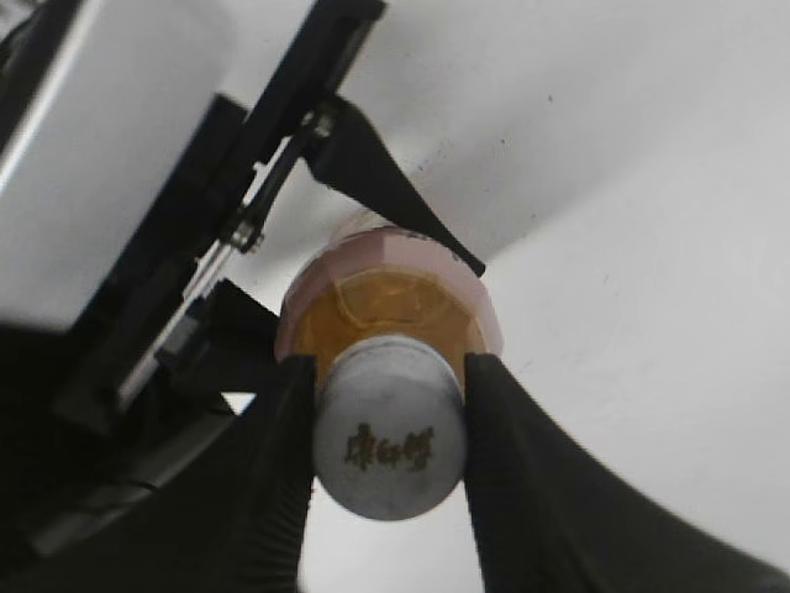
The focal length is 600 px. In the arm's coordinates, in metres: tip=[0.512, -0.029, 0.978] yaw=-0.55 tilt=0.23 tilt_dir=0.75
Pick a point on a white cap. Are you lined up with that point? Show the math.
White cap: pixel (389, 426)
Where the gripper would land: (392, 401)
Gap right in the picture ~ -0.002 m
Gap up in the picture ~ 0.003 m
Picture right, in the arm's axes = (cos(yaw), sin(yaw)) = (cos(-0.55), sin(-0.55)) = (0.853, -0.523)
Picture up, in the arm's axes = (-sin(yaw), cos(yaw)) = (0.523, 0.853)
Move = gap right * picture right + gap up * picture up = -0.002 * (0.853, -0.523) + 0.003 * (0.523, 0.853) = (0.000, 0.004) m
Goal = tip + move = (0.512, -0.029) + (0.000, 0.004) = (0.512, -0.025) m
Distance to move = sqrt(0.000**2 + 0.004**2) = 0.004 m
Lined up (within 0.02 m)? 0.004 < 0.02, so yes
